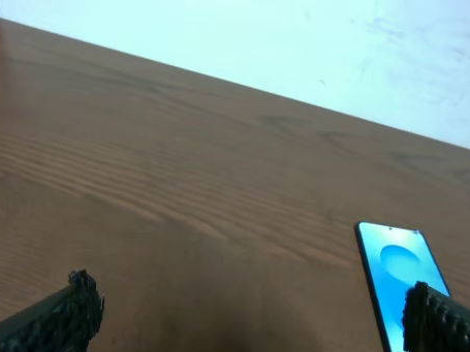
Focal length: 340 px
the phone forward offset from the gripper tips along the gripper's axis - 17.9 cm
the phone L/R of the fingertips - Right
